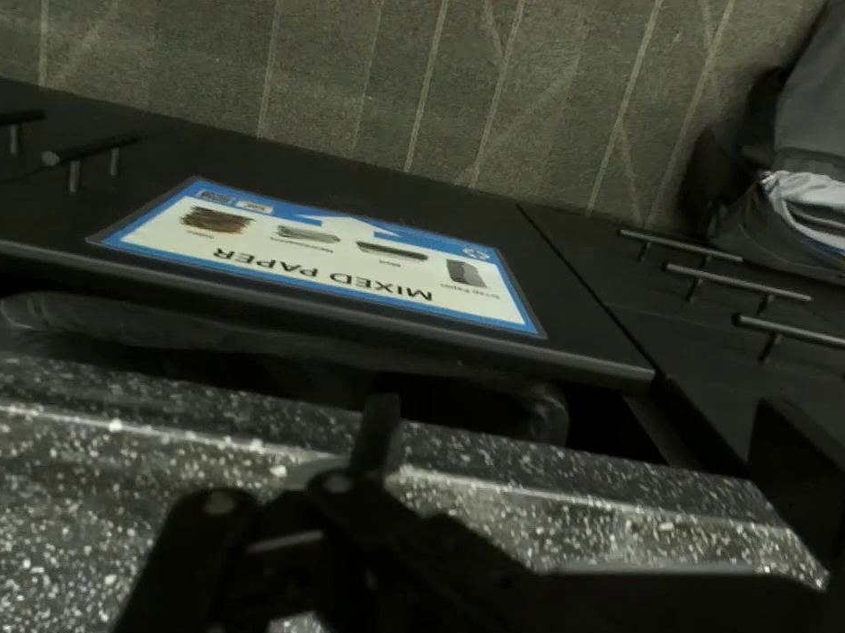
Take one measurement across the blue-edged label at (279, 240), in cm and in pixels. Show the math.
True size ≈ 28.4 cm
Opposite edges: (143, 211), (519, 293)
Apparent size = √((519 − 143)² + (293 − 211)²) = 385 px
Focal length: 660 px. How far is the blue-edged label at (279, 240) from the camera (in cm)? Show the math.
Depth = focal length × true size ÷ apparent size = 660 × 28.4 ÷ 385 = 48.7 cm
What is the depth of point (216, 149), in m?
0.771
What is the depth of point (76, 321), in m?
0.409
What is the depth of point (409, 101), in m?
1.006
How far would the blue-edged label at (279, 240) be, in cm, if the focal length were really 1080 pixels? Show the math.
Depth = focal length × true size ÷ apparent size = 1080 × 28.4 ÷ 385 = 79.7 cm
